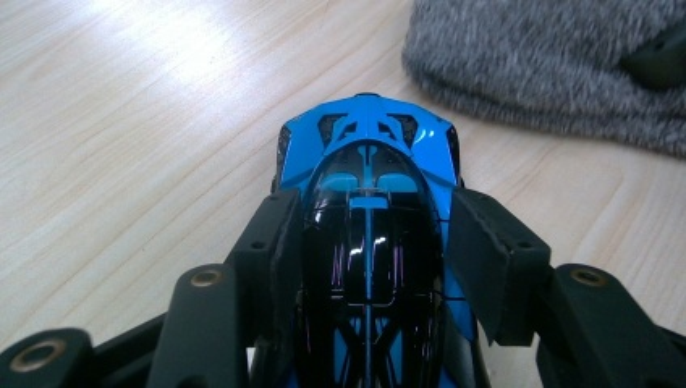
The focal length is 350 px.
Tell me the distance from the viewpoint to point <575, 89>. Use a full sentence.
The depth at point <575, 89> is 139 millimeters.
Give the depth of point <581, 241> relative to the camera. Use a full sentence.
Point <581, 241> appears at a camera distance of 132 millimeters.
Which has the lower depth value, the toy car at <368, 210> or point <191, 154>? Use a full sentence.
Measured from the camera, the closer of the toy car at <368, 210> and point <191, 154> is the toy car at <368, 210>.
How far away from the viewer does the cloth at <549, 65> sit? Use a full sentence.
The range from the camera to the cloth at <549, 65> is 141 millimeters.
